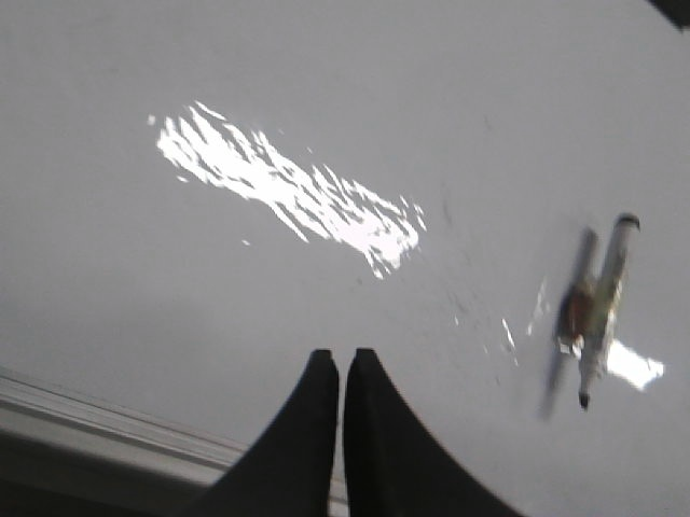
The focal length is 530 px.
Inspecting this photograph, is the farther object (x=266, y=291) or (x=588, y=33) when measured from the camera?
(x=588, y=33)

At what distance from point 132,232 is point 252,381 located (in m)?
0.07

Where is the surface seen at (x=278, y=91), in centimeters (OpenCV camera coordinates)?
(-3.1, -6.7, 24.3)

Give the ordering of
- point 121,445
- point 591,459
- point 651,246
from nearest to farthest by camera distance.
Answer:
point 121,445 → point 591,459 → point 651,246

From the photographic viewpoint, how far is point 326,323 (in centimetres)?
23.5

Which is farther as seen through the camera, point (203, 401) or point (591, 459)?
point (591, 459)

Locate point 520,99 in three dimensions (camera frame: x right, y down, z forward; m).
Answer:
(0.110, -0.087, 0.337)

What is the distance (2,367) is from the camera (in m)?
0.17

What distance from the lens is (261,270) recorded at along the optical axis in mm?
223

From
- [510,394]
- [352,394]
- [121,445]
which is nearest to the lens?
[352,394]

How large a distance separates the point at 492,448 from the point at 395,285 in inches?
3.89

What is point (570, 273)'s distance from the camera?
33.6cm

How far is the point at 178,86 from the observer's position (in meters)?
0.22

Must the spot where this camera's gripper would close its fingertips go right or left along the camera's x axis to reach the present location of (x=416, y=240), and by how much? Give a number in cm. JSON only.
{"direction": "right", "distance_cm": 3.7}

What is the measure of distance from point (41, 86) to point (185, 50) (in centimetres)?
5.7

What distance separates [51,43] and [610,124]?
1.164ft

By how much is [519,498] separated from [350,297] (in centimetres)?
14.1

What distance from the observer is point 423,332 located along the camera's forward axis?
264mm

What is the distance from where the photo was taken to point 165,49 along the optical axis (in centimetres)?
21.7

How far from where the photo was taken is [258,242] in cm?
22.5

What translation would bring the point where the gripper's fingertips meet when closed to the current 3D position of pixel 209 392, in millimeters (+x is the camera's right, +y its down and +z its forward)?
(-51, 26, 87)

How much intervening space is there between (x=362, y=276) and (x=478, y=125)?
0.12 m

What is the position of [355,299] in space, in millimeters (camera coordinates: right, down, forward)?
(4, 29, 246)

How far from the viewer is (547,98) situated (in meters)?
0.35

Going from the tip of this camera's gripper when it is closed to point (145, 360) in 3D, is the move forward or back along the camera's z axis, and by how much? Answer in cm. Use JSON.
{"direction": "forward", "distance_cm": 7.8}

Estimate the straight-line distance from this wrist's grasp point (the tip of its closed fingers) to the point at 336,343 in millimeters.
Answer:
121

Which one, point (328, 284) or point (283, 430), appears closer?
point (283, 430)
